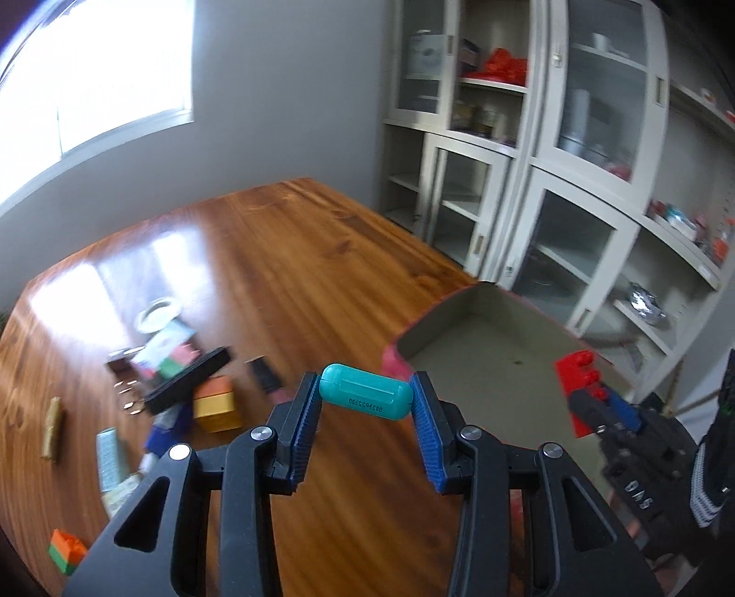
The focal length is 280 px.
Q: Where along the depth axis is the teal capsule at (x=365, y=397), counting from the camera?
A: Approx. 4.2 in
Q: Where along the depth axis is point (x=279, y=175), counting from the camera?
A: Approx. 48.3 in
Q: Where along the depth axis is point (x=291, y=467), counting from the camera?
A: Approx. 2.7 in
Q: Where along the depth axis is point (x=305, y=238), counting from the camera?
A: Approx. 19.2 in
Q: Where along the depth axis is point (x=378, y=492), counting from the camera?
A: Approx. 7.5 in
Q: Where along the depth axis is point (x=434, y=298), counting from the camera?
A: Approx. 15.0 in
